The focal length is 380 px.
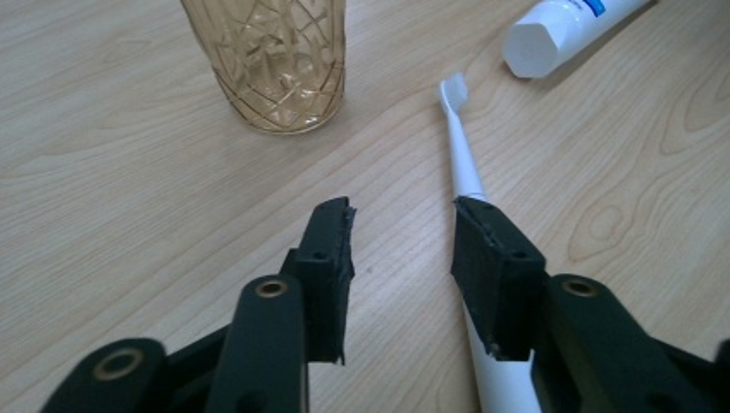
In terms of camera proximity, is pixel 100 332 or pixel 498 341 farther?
pixel 100 332

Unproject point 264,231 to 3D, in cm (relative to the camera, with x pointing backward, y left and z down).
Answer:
(-19.1, 5.2, 1.3)

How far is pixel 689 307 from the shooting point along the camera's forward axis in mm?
178

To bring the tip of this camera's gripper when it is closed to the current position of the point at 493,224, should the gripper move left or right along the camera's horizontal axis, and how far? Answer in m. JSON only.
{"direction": "right", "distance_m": 0.021}

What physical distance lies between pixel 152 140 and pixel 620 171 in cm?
27.0

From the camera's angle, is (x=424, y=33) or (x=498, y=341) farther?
(x=424, y=33)

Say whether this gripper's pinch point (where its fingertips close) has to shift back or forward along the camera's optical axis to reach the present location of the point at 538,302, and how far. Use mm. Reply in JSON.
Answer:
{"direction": "back", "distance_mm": 38}

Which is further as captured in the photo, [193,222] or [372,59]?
[372,59]

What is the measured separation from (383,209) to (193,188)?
10.3 centimetres

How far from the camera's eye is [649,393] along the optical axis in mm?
48

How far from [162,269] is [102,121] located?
107 mm

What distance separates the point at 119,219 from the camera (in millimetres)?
192

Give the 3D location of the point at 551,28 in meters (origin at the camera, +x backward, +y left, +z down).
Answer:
(-0.209, -0.105, -0.101)

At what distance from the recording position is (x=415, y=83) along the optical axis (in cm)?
23.9

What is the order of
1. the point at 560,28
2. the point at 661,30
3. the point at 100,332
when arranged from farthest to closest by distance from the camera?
the point at 661,30
the point at 560,28
the point at 100,332

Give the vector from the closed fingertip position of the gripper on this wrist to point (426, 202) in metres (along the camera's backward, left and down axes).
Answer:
(-0.087, -0.023, -0.010)

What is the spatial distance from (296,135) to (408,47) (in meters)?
0.103

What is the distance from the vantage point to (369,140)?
0.218 m

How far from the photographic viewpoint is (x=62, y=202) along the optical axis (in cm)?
19.6

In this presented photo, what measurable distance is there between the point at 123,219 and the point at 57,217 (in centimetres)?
3.4

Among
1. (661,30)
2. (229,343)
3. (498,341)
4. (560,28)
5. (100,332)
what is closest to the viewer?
(229,343)

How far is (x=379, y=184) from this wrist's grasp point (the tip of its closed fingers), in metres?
0.093

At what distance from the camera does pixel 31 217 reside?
0.627ft

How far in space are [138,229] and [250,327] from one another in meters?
0.160

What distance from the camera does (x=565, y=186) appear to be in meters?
0.207

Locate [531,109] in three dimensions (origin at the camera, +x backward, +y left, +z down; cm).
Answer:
(-23.1, -10.3, -6.1)

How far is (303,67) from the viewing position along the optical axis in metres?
0.182
